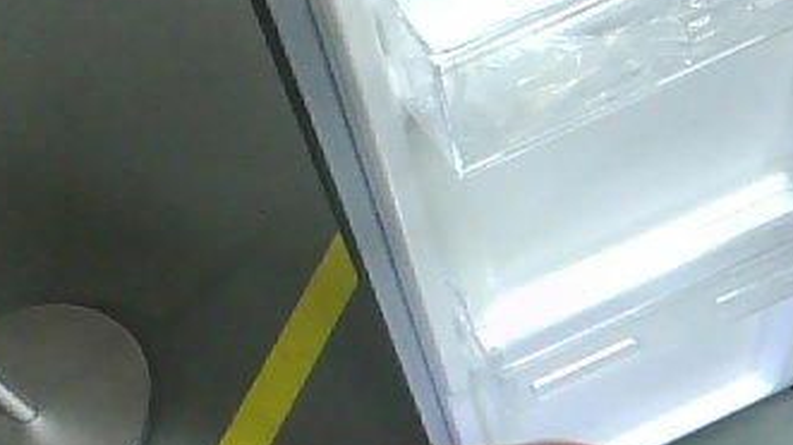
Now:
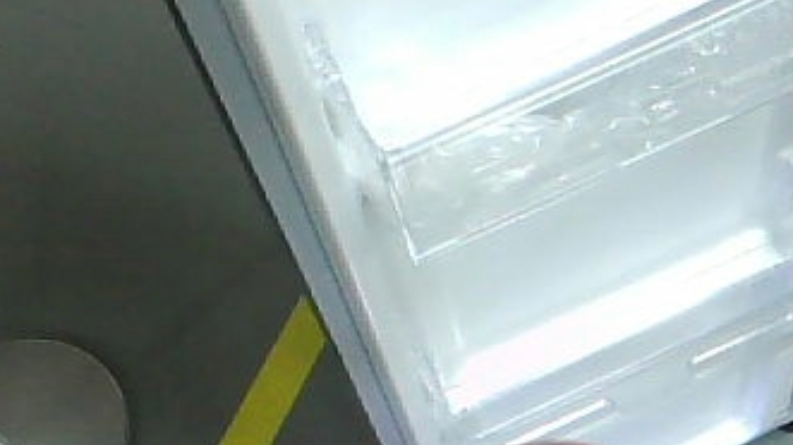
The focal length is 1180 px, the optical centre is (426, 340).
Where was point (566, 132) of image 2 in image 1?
[607, 49]
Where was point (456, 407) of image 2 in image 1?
[486, 346]
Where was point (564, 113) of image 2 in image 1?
[604, 31]
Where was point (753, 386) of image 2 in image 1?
[771, 339]
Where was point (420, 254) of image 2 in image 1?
[466, 168]
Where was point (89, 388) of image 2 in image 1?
[113, 352]
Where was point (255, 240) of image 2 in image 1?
[274, 208]
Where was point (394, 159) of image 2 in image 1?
[445, 64]
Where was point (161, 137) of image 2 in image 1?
[181, 109]
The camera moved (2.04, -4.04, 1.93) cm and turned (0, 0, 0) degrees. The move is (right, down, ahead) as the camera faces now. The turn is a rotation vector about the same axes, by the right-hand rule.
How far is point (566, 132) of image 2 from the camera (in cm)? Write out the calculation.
In image 1: (607, 49)
Lens distortion: small
Without the rotation = (607, 49) rotated by (0, 0, 0) degrees = (607, 49)
Disparity in y = 49 - 132 = -83 px
Pixels from centre = 49 - 340 = -291 px
Depth = (focal length · move down - pixels from centre · move ahead) / disparity = (1180 · (-4.04) - (-291) · 1.93) / (-83) = (-4767.2 - (-561.63)) / (-83) = -4205.57 / (-83) = 50.7 cm
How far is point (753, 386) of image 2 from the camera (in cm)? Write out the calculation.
In image 1: (771, 339)
Lens distortion: small
Without the rotation = (771, 339) rotated by (0, 0, 0) degrees = (771, 339)
Disparity in y = 339 - 386 = -47 px
Pixels from centre = 339 - 340 = -1 px
Depth = (focal length · move down - pixels from centre · move ahead) / disparity = (1180 · (-4.04) - (-1) · 1.93) / (-47) = (-4767.2 - (-1.93)) / (-47) = -4765.27 / (-47) = 101.4 cm
